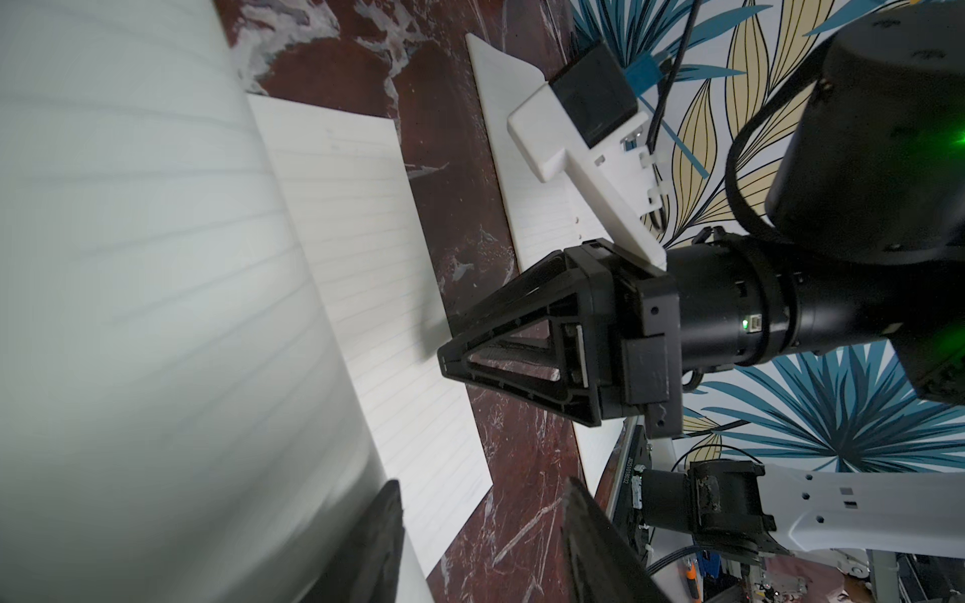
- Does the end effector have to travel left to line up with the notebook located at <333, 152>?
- yes
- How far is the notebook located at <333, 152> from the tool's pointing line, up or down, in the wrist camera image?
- 7.5cm up
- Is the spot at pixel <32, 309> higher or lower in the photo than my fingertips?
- higher
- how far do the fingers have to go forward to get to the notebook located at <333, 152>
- 10.5cm
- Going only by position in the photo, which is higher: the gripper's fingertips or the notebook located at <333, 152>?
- the notebook located at <333, 152>
